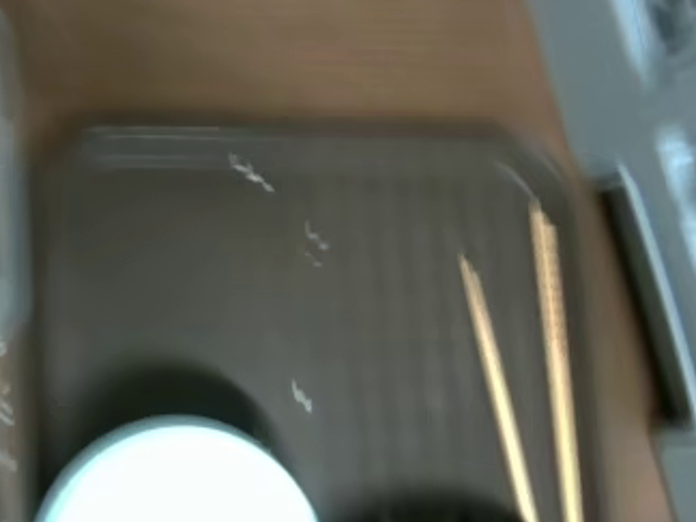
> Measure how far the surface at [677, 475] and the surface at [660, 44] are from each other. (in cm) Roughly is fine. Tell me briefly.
23 cm or so.
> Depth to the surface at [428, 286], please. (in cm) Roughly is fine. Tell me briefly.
Its depth is about 39 cm.
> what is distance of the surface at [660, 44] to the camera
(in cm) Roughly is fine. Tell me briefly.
It's about 38 cm away.
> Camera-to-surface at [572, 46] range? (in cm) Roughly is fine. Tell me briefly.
42 cm.
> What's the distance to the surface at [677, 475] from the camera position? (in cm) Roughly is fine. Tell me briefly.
Somewhere near 42 cm.
